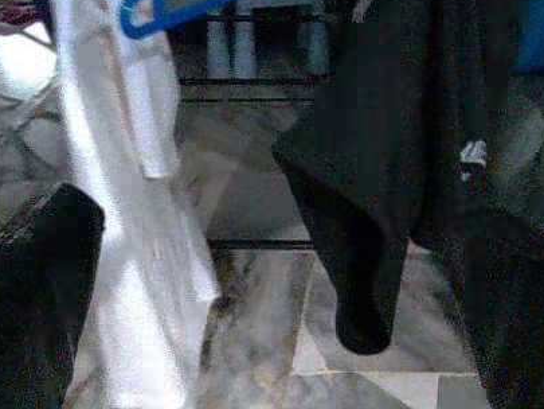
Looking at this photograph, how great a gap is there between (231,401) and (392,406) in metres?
0.251

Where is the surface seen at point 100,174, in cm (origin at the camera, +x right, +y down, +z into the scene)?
(-13.6, -2.4, 42.0)

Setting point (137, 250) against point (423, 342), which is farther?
point (423, 342)

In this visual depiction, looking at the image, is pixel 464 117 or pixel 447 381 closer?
pixel 464 117

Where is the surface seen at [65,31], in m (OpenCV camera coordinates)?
(-0.155, -0.129, 0.397)

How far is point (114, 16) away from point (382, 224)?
0.268 metres

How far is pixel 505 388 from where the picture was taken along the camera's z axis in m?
0.085

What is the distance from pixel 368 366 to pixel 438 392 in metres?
0.113

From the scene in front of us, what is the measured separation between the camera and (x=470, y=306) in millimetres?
95

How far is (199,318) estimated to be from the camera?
727 mm

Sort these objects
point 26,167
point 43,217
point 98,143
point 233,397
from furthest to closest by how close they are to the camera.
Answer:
point 26,167
point 233,397
point 98,143
point 43,217

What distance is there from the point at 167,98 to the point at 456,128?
26.7cm

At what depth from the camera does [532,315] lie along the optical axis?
0.079 metres

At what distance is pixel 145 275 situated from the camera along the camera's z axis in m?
0.475

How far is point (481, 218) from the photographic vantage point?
9.4cm

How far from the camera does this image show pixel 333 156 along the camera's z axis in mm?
385

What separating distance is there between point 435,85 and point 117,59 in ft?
0.849

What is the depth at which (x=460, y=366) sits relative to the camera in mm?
922

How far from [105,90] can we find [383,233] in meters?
0.251

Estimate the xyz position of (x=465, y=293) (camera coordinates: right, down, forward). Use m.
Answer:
(0.033, 0.016, 0.097)

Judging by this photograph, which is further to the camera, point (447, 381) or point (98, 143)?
point (447, 381)

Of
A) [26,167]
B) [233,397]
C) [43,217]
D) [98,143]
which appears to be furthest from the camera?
[26,167]

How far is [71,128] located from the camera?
0.406 metres
